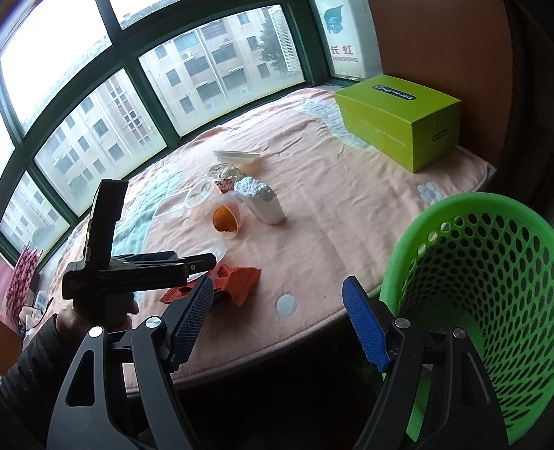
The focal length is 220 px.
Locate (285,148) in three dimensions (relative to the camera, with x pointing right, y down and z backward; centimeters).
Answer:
(1.7, -15.9, -43.0)

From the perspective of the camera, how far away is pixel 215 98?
2.239 ft

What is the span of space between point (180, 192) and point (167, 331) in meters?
0.426

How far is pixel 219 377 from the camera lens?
182 millimetres

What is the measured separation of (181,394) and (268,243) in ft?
0.759

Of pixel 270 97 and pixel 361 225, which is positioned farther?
pixel 270 97

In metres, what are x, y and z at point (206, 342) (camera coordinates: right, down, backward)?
(-0.079, 0.131, -0.208)

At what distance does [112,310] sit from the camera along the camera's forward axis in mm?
147

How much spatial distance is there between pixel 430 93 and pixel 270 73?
0.652 meters

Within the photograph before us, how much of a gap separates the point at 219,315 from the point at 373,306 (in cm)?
19.5

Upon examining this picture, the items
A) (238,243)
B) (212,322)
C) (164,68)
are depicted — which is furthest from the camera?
(164,68)

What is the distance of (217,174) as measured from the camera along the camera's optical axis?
37.6cm

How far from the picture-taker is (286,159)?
399 mm

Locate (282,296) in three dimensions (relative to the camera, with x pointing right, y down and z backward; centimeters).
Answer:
(0.6, 7.6, -22.2)

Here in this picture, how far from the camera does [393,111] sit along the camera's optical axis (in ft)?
0.796

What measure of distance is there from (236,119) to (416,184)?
2.083ft

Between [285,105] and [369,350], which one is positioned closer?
[369,350]

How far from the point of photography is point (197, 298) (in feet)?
0.297

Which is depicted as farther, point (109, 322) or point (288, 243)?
point (288, 243)

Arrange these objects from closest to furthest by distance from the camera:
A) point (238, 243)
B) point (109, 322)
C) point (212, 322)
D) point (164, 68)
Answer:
point (109, 322), point (212, 322), point (238, 243), point (164, 68)

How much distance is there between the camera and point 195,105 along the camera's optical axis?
668mm

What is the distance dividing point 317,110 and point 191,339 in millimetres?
605

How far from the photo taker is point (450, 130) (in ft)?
0.779
